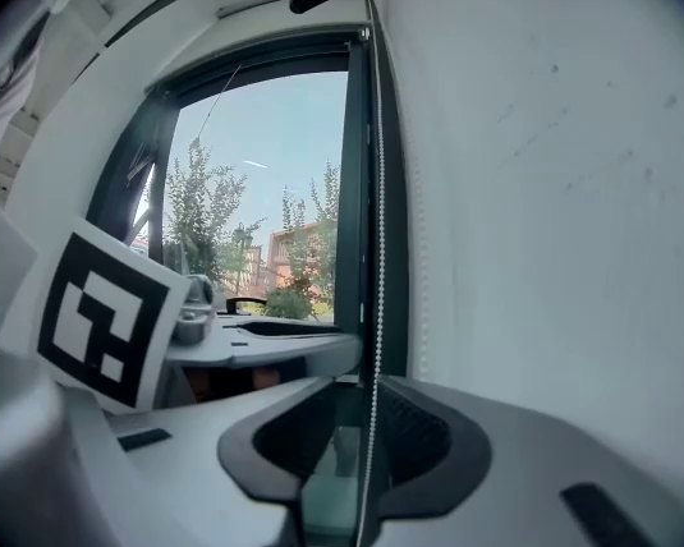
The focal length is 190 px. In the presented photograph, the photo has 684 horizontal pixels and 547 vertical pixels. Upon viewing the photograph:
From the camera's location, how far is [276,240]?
0.47m

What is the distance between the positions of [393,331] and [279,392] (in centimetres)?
13.7

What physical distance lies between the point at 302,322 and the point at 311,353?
2.76 inches

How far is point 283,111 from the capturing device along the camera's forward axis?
0.46 metres

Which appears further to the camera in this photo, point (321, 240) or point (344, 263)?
point (321, 240)

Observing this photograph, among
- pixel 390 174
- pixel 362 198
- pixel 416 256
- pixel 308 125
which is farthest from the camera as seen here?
pixel 308 125

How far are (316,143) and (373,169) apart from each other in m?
0.32

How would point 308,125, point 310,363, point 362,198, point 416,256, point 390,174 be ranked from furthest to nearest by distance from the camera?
point 308,125 → point 362,198 → point 390,174 → point 416,256 → point 310,363

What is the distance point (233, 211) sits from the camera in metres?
0.48

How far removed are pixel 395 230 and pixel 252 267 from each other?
1.346 feet

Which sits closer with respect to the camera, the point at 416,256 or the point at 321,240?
the point at 416,256

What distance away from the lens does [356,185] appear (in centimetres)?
25.1

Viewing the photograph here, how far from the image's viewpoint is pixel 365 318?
0.754 ft

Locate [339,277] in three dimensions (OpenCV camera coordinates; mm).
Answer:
(-3, 5, 233)

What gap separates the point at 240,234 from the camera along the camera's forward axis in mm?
486

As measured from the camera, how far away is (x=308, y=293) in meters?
0.47

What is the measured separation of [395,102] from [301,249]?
0.36 meters

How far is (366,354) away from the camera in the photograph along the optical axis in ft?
0.72

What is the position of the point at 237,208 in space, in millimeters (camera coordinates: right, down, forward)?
(-286, -176, 483)

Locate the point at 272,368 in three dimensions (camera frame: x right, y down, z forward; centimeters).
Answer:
(-3.7, 5.0, 9.4)

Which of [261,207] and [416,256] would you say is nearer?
[416,256]

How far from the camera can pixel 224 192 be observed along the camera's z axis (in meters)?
0.48

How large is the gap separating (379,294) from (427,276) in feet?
0.18
